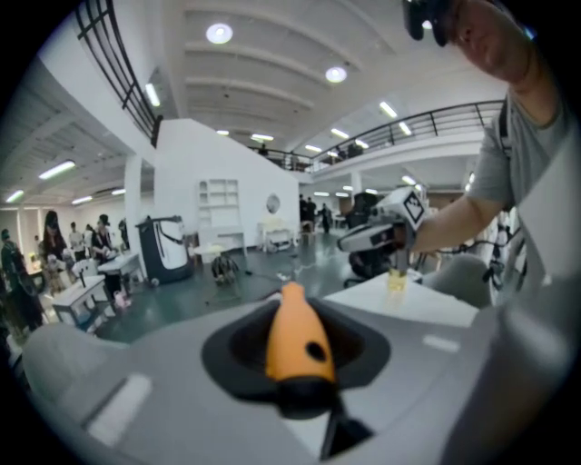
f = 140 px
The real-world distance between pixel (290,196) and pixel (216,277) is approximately 3.12 m.
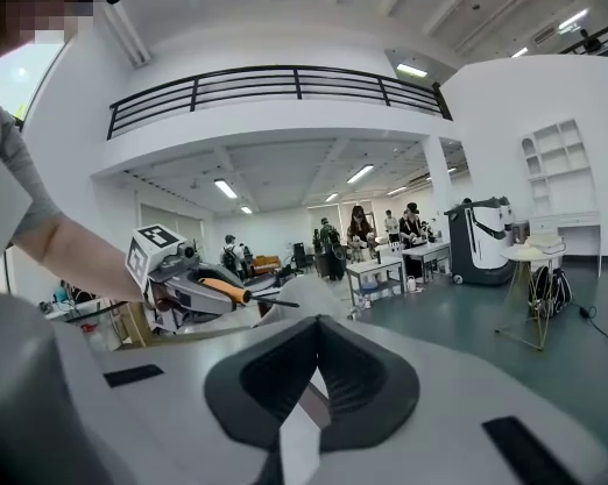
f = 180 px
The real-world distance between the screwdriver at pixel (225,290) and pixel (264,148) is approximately 2.96 m.
